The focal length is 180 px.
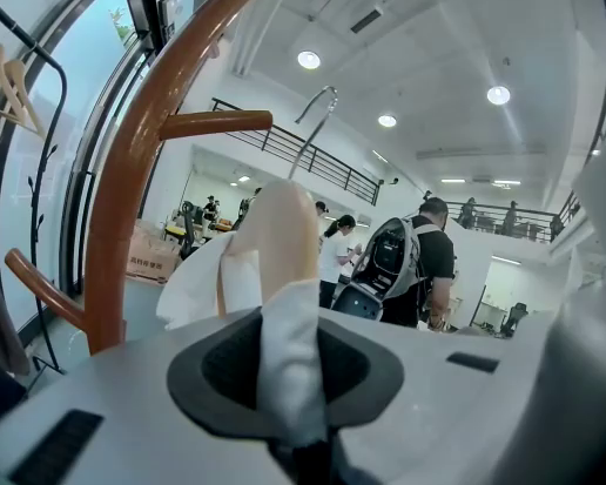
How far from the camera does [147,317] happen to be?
4.159 ft

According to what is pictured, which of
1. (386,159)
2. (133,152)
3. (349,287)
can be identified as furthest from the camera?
(386,159)

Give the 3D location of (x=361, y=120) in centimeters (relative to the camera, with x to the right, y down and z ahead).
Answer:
(206.4, -403.5, 504.2)

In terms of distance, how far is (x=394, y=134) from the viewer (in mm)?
5405

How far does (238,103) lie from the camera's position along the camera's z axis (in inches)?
134.26

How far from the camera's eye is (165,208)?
2.39m

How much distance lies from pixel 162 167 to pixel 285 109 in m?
3.65

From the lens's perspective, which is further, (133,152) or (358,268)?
(358,268)

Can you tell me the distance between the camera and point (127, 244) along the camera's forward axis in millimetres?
92

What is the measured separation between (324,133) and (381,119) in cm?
184.0

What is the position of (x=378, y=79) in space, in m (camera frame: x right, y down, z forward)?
(2.218, -4.326, 3.494)

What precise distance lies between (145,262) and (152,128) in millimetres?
2451

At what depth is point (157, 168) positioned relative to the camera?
2.13 metres

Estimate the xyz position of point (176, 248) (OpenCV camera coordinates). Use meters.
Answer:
(-1.733, 0.117, 2.084)

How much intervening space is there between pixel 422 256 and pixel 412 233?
0.452ft

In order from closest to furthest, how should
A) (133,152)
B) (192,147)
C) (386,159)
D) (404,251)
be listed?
1. (133,152)
2. (404,251)
3. (192,147)
4. (386,159)

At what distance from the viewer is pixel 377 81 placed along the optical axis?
3.58m

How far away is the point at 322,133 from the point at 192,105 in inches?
151.31

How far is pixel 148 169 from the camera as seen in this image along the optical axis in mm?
89

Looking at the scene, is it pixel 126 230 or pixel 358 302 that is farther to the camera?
pixel 358 302

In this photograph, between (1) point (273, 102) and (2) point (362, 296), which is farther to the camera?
(1) point (273, 102)

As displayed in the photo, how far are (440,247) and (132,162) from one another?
1.17 meters

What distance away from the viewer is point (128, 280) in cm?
155.8
